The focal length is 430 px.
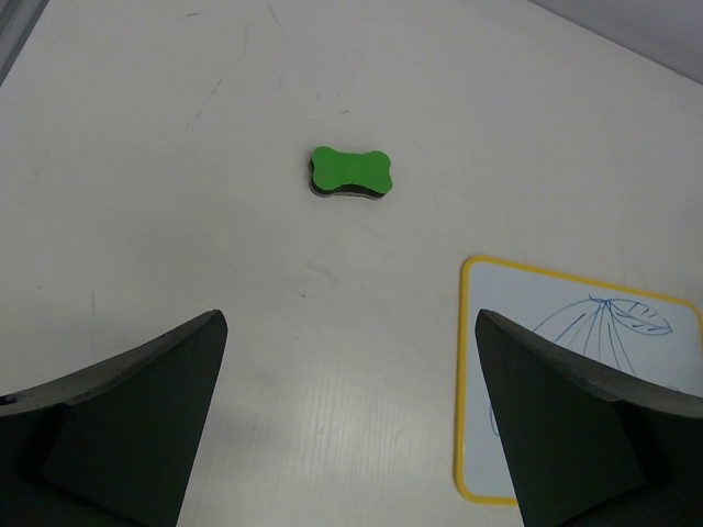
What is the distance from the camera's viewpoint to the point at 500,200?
0.431m

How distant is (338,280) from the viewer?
359 millimetres

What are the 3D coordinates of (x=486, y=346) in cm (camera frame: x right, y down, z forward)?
(4.3, 2.5, 14.0)

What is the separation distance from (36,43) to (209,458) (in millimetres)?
350

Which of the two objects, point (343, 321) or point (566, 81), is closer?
point (343, 321)

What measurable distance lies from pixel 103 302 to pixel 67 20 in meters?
0.242

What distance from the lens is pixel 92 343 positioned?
11.61 inches

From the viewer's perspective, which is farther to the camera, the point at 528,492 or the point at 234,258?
the point at 234,258

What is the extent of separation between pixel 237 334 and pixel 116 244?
111 mm

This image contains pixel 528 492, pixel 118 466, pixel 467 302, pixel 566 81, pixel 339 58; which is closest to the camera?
pixel 118 466

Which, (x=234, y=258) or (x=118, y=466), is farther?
(x=234, y=258)

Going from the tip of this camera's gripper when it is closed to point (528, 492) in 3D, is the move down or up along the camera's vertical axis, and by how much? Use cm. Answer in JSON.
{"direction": "down", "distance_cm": 3.8}

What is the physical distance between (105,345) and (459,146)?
0.358 meters

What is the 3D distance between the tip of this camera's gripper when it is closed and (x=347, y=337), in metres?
0.202

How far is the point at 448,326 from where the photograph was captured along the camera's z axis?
0.377 metres

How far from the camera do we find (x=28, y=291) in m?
0.292

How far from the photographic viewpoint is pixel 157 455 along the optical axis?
100mm

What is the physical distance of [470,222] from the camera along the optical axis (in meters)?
0.414

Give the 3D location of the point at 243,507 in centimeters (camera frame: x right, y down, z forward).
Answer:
(-7.7, 16.4, 29.6)

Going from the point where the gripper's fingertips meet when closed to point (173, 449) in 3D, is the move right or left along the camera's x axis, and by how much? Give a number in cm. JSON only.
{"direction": "left", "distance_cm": 4.4}

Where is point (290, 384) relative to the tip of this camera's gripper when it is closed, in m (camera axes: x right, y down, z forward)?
(-0.046, 0.069, 0.177)

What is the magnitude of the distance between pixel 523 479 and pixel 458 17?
0.513 m

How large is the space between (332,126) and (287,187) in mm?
78

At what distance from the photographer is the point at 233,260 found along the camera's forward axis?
1.108ft

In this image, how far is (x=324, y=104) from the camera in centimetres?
40.1

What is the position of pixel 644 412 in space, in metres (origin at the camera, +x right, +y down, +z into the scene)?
(0.044, 0.022, 0.065)

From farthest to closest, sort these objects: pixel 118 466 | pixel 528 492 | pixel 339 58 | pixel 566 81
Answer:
pixel 566 81 > pixel 339 58 > pixel 528 492 > pixel 118 466
